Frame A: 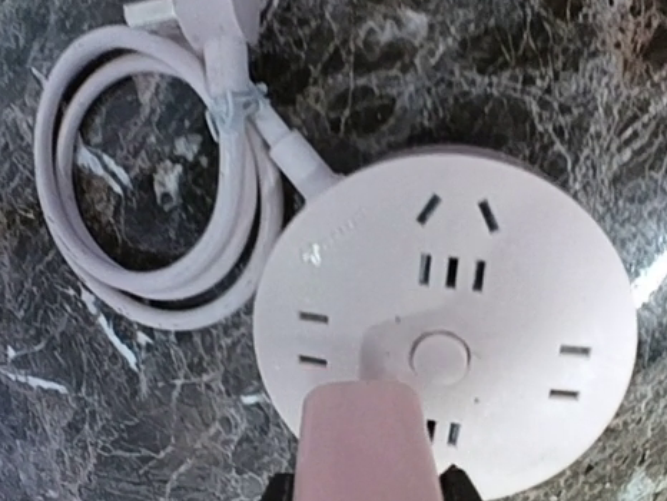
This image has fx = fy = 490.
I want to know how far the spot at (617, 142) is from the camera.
11.8 centimeters
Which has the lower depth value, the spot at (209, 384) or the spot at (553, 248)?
The spot at (553, 248)
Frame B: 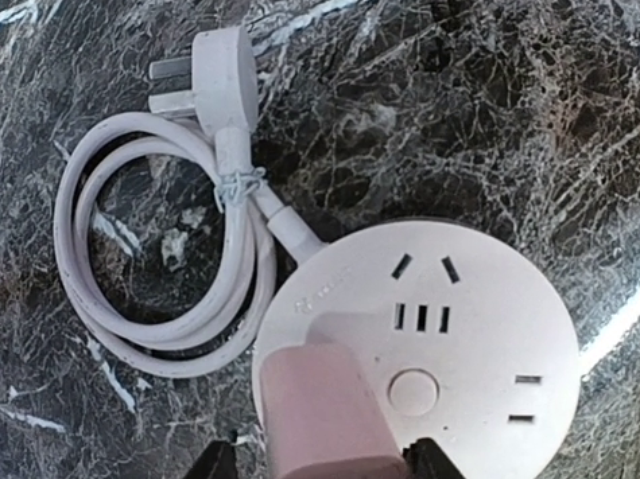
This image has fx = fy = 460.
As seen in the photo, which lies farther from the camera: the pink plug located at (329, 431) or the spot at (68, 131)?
The spot at (68, 131)
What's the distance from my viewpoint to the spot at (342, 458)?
8.1 centimeters
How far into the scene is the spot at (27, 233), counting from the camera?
19.7 centimeters
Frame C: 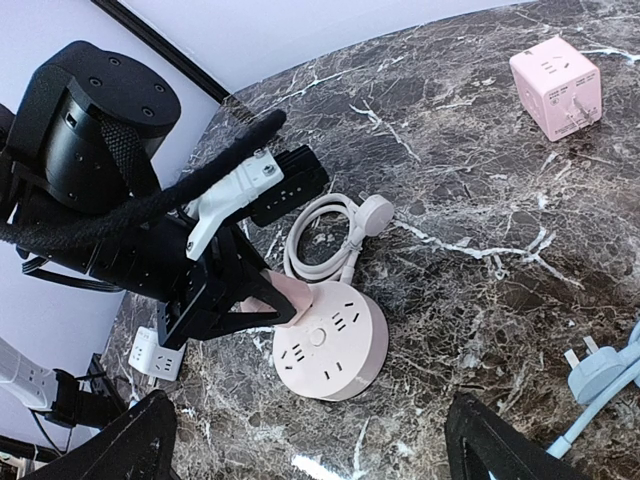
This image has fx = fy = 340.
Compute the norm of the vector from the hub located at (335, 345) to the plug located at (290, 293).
5.4 centimeters
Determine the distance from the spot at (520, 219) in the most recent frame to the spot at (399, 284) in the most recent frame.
11.5 centimeters
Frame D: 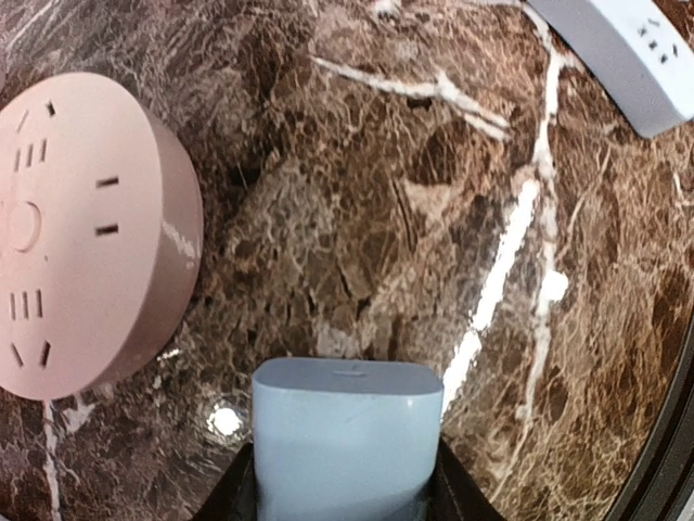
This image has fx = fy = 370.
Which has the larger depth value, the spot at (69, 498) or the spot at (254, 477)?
The spot at (69, 498)
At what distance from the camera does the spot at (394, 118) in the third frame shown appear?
37.8 centimeters
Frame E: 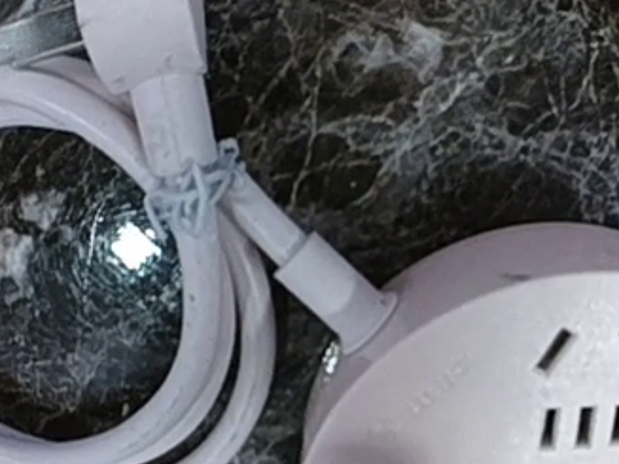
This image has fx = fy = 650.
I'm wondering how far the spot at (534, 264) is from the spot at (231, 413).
6.9 centimeters
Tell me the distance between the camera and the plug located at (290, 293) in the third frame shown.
27.0 centimeters
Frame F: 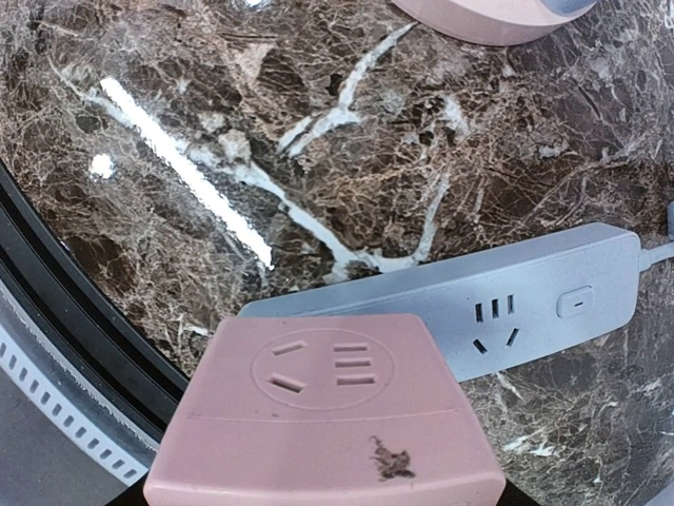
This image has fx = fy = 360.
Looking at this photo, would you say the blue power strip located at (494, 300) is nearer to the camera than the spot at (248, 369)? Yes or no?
No
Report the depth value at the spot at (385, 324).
9.4 centimeters
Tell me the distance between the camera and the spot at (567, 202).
13.3 centimeters
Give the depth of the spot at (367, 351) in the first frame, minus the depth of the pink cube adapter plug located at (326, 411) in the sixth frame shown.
5.8 centimeters
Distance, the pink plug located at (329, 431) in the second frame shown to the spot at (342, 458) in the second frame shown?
0.8 centimeters
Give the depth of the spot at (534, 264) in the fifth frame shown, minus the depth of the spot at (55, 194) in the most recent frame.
-4.2 centimeters
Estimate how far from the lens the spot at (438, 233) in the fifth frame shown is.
12.0 centimeters
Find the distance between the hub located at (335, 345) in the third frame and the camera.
26.0 centimeters
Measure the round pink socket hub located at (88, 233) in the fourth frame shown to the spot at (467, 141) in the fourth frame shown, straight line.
11.5 centimeters
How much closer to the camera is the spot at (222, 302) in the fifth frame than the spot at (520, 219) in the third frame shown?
12.2 centimeters
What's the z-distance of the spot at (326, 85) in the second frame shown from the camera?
15.8 centimeters
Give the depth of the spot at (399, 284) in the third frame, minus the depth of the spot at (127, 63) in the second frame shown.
10.5 centimeters
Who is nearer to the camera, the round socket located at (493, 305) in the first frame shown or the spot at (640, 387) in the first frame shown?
The round socket located at (493, 305) in the first frame shown
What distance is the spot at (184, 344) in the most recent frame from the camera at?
15.8 centimeters
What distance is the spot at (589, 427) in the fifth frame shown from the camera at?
9.7 centimeters
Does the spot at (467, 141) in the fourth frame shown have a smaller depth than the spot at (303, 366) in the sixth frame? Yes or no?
No
